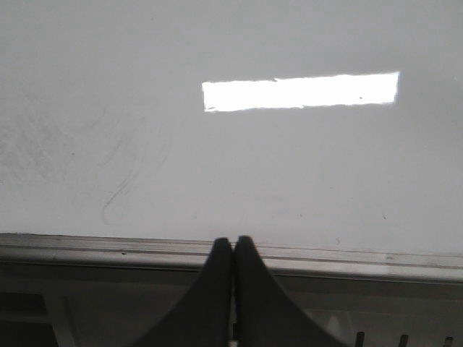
**Question:** From the wrist camera, does the faint grey curved trace seen at column 116, row 195 show up left or right of the gripper?
**Answer:** left

**Question:** if the hand moves 10 centimeters straight ahead, does it still fall short of the faint grey curved trace seen at column 116, row 195
Write 1 for yes and 0 for no.
**Answer:** 1

